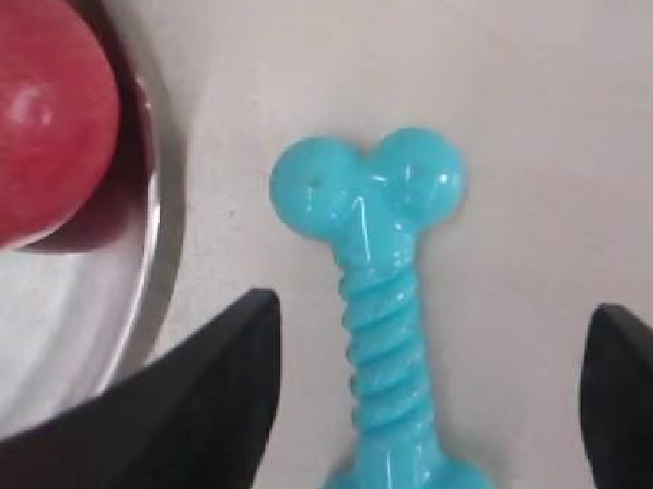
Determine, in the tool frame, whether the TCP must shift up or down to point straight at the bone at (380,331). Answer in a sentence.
In the end effector's frame, the vertical direction toward the bone at (380,331) is down.

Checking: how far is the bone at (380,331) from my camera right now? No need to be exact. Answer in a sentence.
The range from the camera to the bone at (380,331) is 212 mm.

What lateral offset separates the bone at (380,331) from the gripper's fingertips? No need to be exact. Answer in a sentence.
I need to move sideways to line up with the bone at (380,331), and the move is 12 mm to the left.

